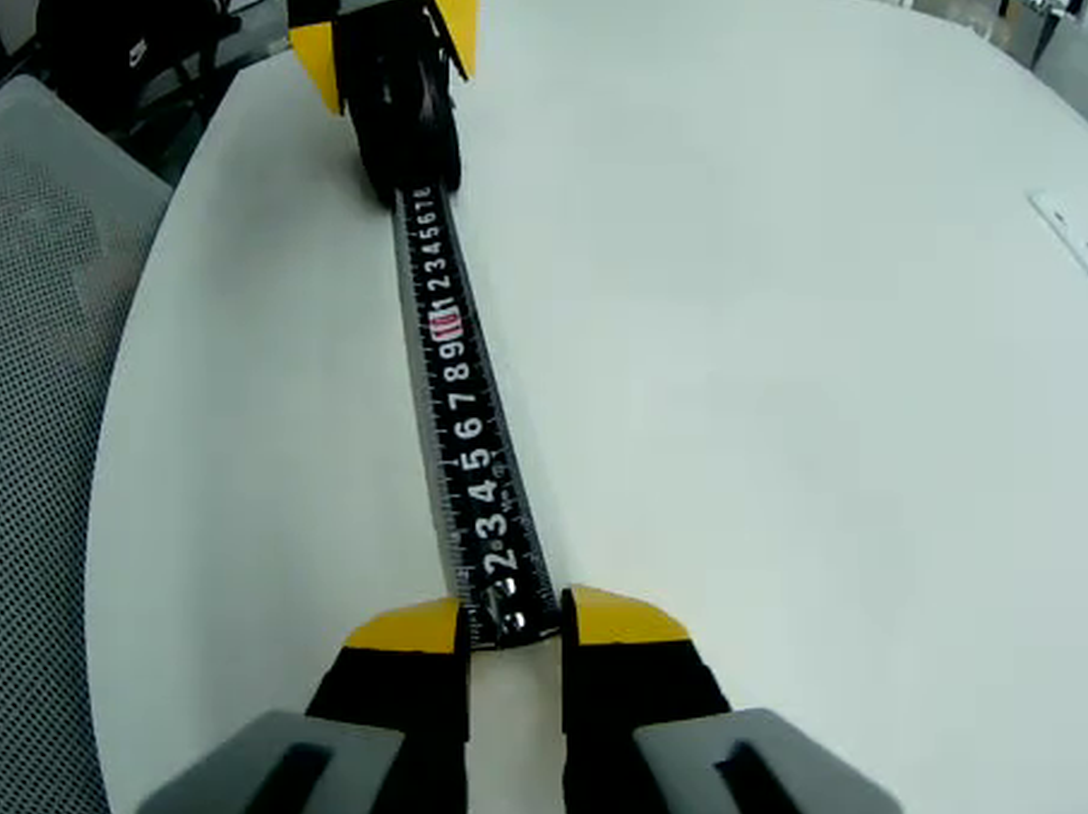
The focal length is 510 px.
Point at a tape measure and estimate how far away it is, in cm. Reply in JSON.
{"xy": [483, 519], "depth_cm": 12.7}
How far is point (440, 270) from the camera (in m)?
0.19
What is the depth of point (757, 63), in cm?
30.9
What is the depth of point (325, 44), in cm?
18.5
